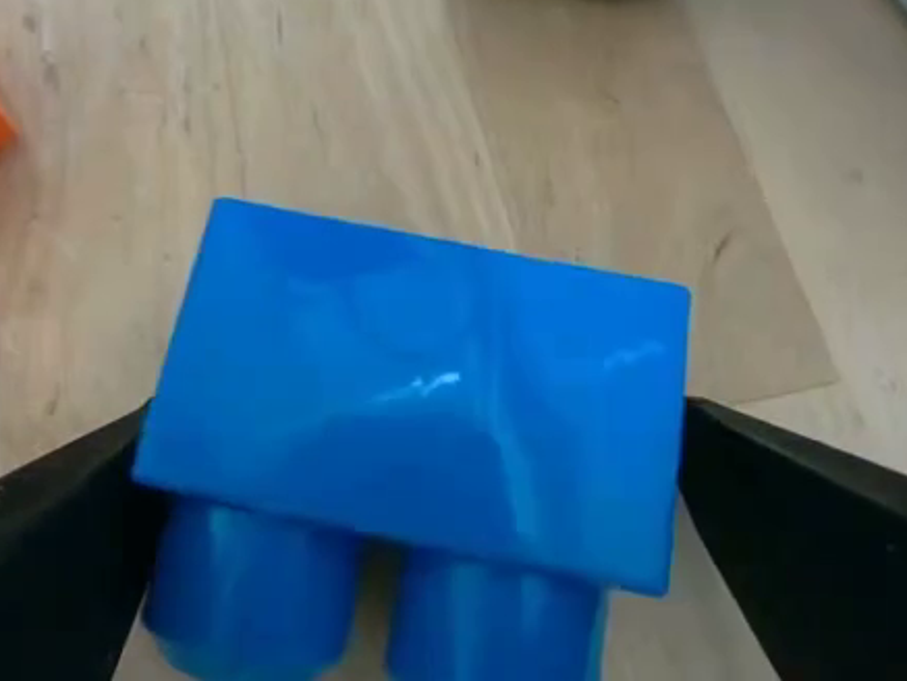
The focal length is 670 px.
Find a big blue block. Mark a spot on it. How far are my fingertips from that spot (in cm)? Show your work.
Where the fingertips would meet: at (423, 428), depth ≈ 10.9 cm
Big blue block: at (418, 422), depth ≈ 8.2 cm
Forward = object depth − fingertip depth = 8.2 − 10.9 = -2.7 cm
Right of the fingertips ≈ -0.3 cm
Down from the fingertips ≈ -0.5 cm
Straight-line distance = √(forward² + right² + down²) = √((-2.7)² + (-0.3)² + (-0.5)²) = 2.8 cm
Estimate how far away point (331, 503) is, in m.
0.080
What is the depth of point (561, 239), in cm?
12.2
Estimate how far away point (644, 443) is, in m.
0.081
